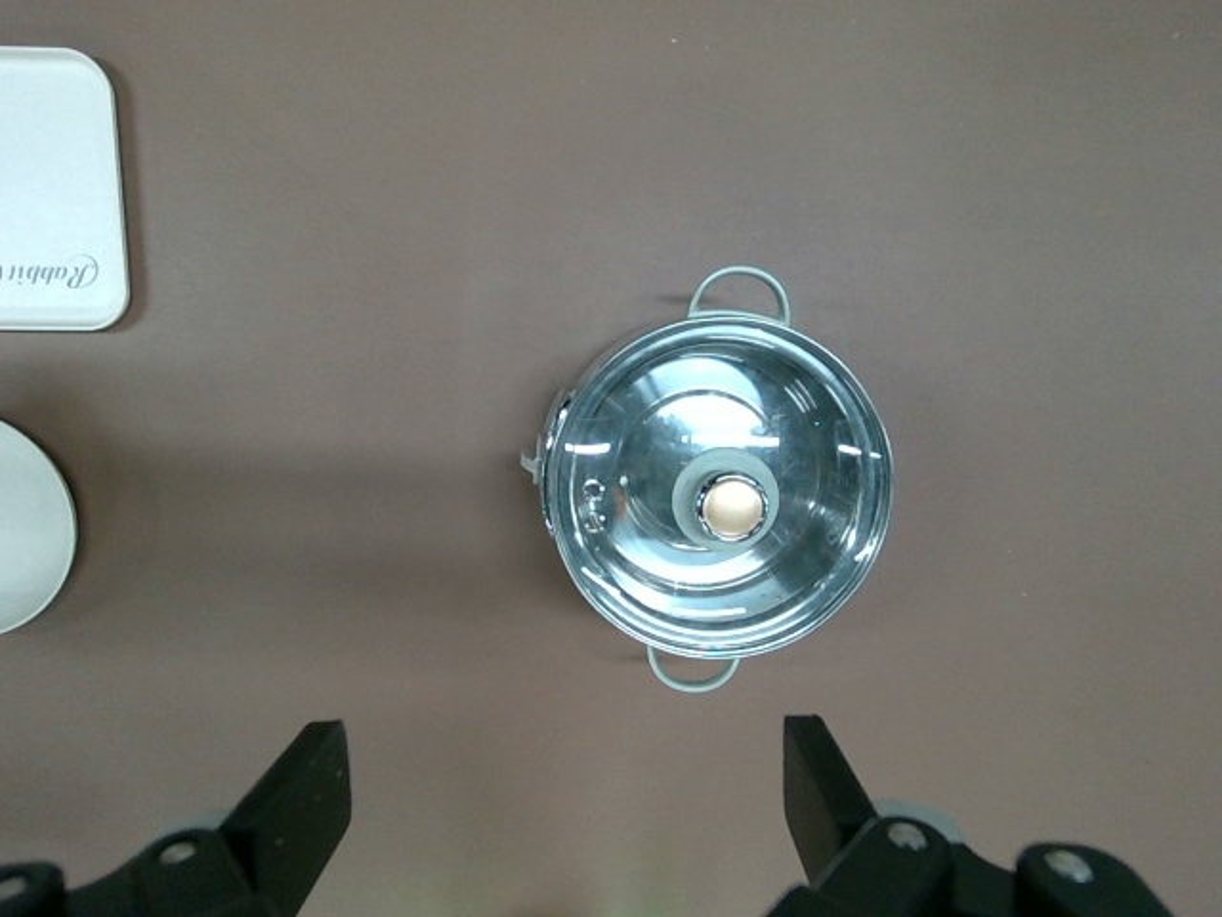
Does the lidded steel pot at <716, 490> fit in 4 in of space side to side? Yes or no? No.
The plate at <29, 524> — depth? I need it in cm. Approximately 62.9 cm.
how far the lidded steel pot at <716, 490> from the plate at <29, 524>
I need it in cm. Estimated: 59.2 cm.
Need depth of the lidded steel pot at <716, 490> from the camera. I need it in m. 0.462 m.
